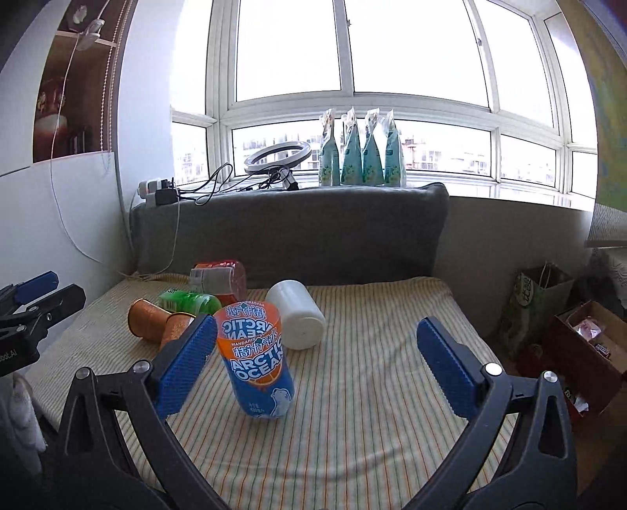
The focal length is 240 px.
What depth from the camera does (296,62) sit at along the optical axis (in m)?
1.01

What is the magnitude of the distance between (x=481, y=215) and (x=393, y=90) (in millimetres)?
960

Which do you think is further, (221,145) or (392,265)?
(221,145)

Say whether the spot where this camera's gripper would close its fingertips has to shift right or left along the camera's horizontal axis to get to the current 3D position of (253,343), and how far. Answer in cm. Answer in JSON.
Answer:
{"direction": "left", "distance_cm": 4.9}

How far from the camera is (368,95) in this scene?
1.03m

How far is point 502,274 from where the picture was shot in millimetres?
494

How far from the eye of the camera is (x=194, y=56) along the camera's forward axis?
2.777 ft

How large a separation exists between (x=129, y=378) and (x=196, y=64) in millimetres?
1433

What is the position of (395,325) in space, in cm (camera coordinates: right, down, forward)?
(12.5, 12.0, 34.7)

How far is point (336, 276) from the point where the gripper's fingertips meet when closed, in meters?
0.40

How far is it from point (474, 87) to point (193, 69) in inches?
61.55

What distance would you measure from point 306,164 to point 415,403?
3.595ft

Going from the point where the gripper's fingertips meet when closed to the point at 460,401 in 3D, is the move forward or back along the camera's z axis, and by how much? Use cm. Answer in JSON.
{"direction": "back", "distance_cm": 7.0}

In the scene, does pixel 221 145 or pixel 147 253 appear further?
pixel 221 145

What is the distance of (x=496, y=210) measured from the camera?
0.45 meters

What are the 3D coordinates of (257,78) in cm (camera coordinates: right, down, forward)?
(-31.4, -92.5, 105.5)

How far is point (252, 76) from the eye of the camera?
1.05 metres

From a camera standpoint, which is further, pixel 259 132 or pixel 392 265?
pixel 259 132

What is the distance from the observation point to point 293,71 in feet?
3.38

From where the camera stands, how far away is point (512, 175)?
41.72 inches

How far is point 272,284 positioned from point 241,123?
1001mm

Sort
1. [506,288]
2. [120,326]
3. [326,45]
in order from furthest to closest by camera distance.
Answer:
[326,45] > [506,288] > [120,326]

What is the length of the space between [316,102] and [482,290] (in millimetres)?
1089

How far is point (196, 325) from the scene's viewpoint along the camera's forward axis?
9.2cm

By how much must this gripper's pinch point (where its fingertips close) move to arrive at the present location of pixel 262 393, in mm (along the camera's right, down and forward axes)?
(-49, 96, 60)

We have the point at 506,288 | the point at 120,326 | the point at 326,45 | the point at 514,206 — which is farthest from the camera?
the point at 326,45

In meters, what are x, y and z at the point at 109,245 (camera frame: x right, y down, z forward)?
(-0.591, -0.008, 0.509)
